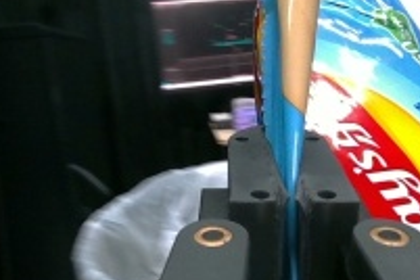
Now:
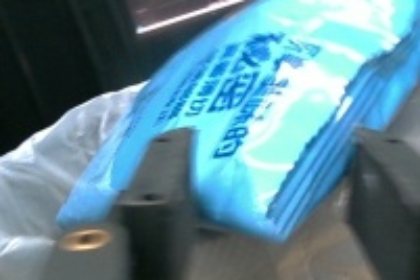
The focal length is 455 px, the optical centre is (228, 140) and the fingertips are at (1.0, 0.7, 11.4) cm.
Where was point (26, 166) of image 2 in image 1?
[115, 225]
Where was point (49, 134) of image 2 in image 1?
[136, 201]
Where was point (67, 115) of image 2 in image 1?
[149, 186]
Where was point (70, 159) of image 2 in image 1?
[144, 222]
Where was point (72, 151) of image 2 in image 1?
[149, 218]
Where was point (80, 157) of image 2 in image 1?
[151, 222]
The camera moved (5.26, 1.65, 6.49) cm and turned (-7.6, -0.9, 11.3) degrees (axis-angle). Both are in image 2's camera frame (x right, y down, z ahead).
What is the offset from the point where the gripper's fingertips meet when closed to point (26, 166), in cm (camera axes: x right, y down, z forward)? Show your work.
Same point in image 1: (115, 225)
Lens distortion: small
With the camera's turn undone = (115, 225) rotated by (7.6, 0.9, -11.3) degrees = (137, 183)
Disparity in x = 137 - 26 = 111 px
Pixels from centre = 137 - 228 = -91 px
Depth = (focal length × move right - pixels from centre × move ahead) / disparity = (455 × 5.26 - (-91) × 6.49) / 111 = (2393.3 - (-590.59)) / 111 = 2983.89 / 111 = 26.9 cm
Right of the camera = (x - centre x) × depth / focal length = (26 - 228) × 26.9 / 455 = -11.9 cm
Down from the camera = (y - centre y) × depth / focal length = (166 - 140) × 26.9 / 455 = 1.5 cm
Offset = (right, down, depth) - fingertips = (-11.9, 1.5, 26.9) - (1.0, 0.7, 11.4) = (-12.9, 0.8, 15.5) cm
Between the fingers? no
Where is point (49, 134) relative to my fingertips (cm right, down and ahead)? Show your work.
Same point in image 1: (136, 201)
Lens distortion: small
With the camera's turn undone = (136, 201) rotated by (7.6, 0.9, -11.3) degrees = (152, 156)
Disparity in x = 152 - 49 = 103 px
Pixels from centre = 152 - 228 = -76 px
Depth = (focal length × move right - pixels from centre × move ahead) / disparity = (455 × 5.26 - (-76) × 6.49) / 103 = (2393.3 - (-493.24)) / 103 = 2886.54 / 103 = 28.0 cm
Right of the camera = (x - centre x) × depth / focal length = (49 - 228) × 28.0 / 455 = -11.0 cm
Down from the camera = (y - centre y) × depth / focal length = (134 - 140) × 28.0 / 455 = -0.4 cm
Offset = (right, down, depth) - fingertips = (-11.0, -0.4, 28.0) - (1.0, 0.7, 11.4) = (-12.0, -1.1, 16.6) cm
Between the fingers? no
